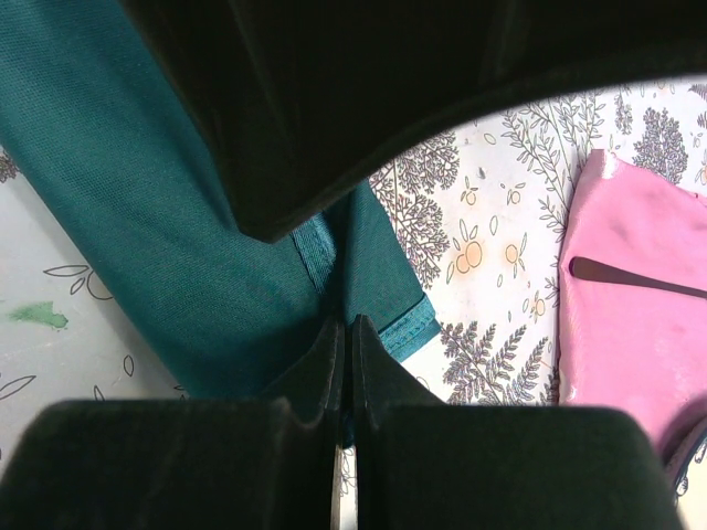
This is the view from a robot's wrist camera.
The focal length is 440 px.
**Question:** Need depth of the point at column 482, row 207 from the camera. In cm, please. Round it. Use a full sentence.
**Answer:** The point at column 482, row 207 has a depth from the camera of 19 cm.

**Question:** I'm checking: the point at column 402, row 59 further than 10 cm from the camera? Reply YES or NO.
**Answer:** NO

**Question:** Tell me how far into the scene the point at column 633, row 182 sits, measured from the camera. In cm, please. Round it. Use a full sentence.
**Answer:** The distance between the lens and the point at column 633, row 182 is 22 cm.

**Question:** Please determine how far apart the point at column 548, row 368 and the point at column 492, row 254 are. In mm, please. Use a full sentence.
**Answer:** The distance from the point at column 548, row 368 to the point at column 492, row 254 is 71 mm.

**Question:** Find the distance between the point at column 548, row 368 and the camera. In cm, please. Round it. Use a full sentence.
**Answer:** The camera is separated from the point at column 548, row 368 by 22 cm.

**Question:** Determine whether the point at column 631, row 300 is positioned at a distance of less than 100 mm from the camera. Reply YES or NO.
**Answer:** NO

